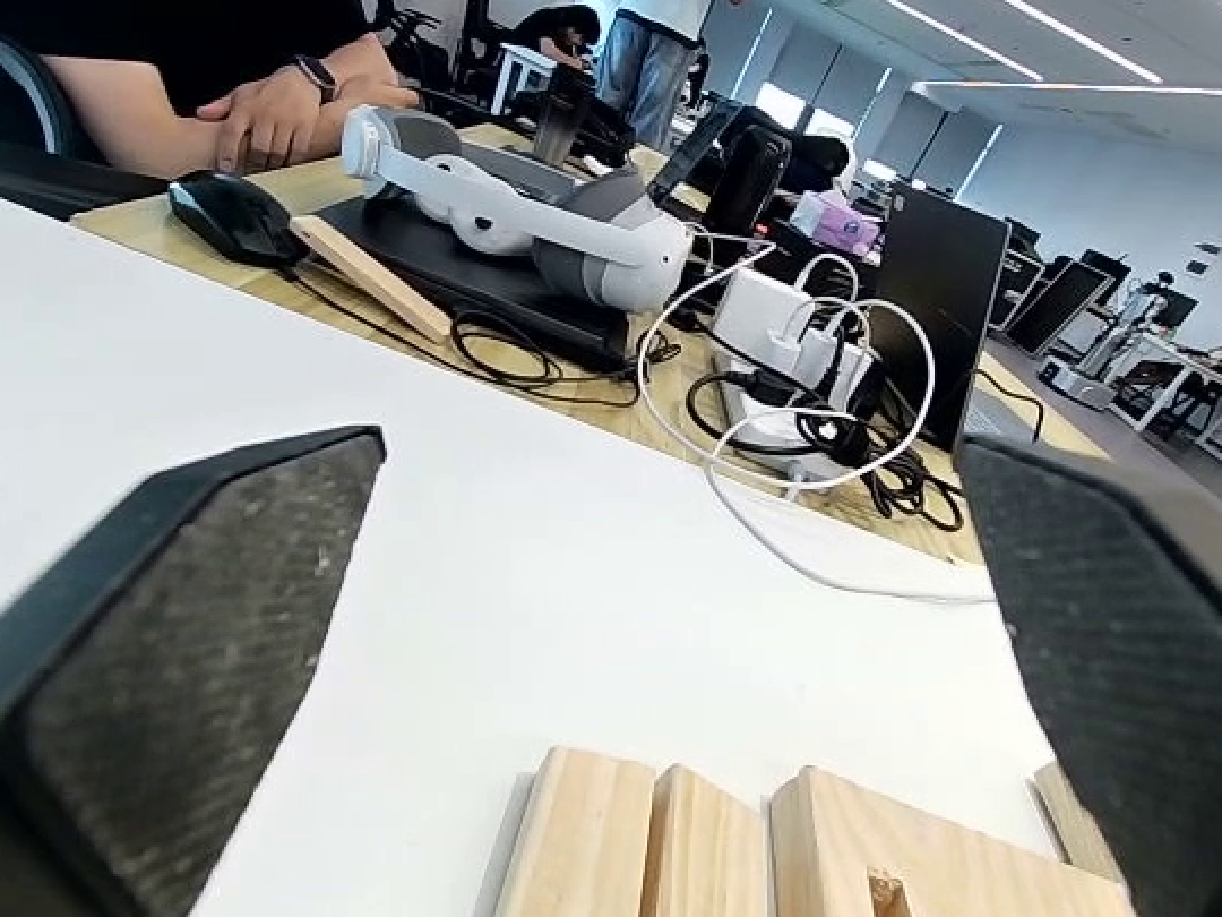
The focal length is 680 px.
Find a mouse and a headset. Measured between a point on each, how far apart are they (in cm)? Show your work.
Mouse: at (234, 213), depth ≈ 47.9 cm
Headset: at (600, 243), depth ≈ 54.3 cm
Gap in the image plane ≈ 24.8 cm
Depth gap = 54.3 - 47.9 = 6.4 cm
Straight-line distance = sqrt(gap in the image plane^2 + depth gap^2) = sqrt(24.8^2 + 6.4^2) = 25.6 cm
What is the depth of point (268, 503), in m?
0.069
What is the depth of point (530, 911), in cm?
18.3
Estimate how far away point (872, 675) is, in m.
0.360
